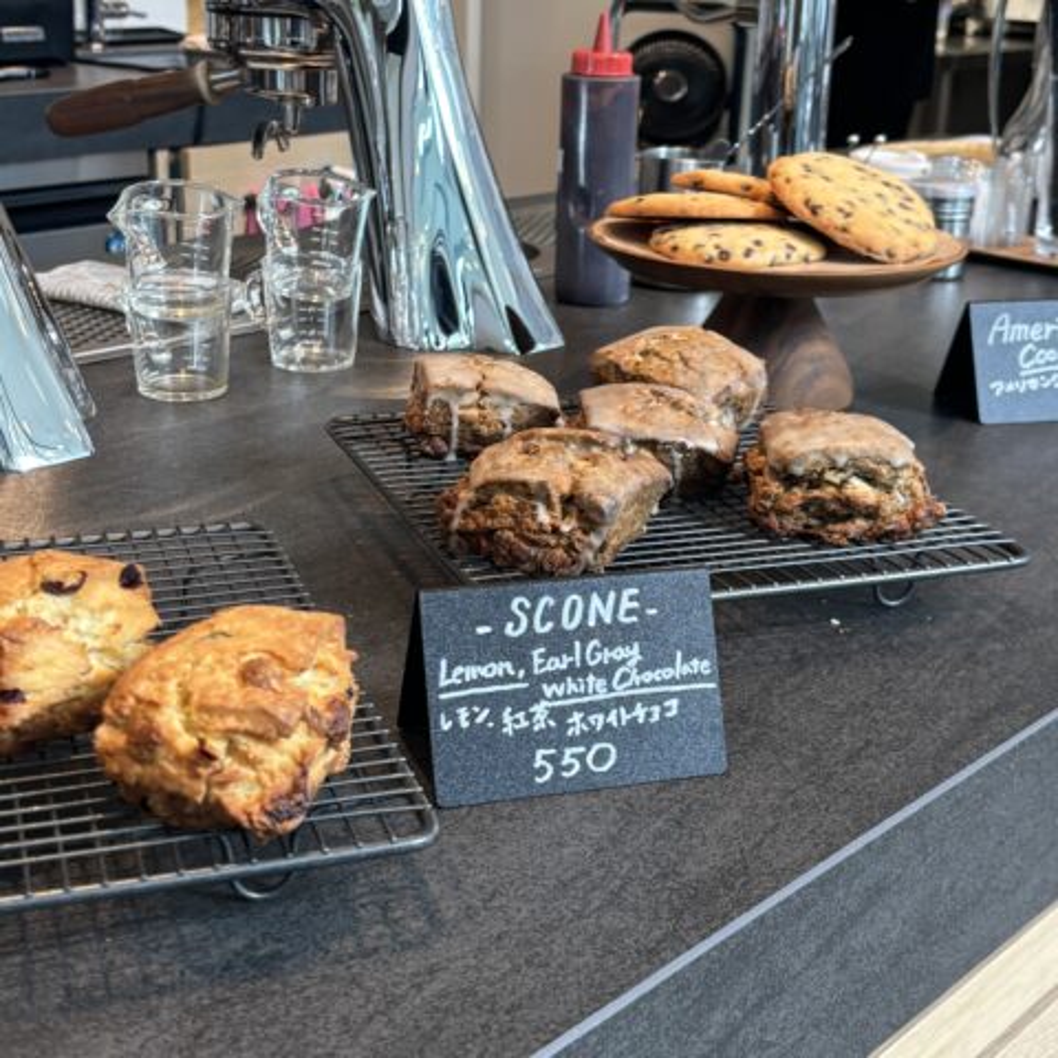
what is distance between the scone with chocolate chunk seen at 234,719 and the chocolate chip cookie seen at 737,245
0.444 meters
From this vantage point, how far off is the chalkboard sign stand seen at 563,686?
0.781 meters
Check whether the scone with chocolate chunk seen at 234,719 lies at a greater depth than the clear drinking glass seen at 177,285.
No
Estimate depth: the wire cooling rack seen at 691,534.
0.919 meters
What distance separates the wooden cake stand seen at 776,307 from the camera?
1.129 meters
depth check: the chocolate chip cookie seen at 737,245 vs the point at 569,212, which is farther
The point at 569,212
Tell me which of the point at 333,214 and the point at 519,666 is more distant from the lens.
The point at 333,214
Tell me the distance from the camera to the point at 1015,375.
1.141 meters
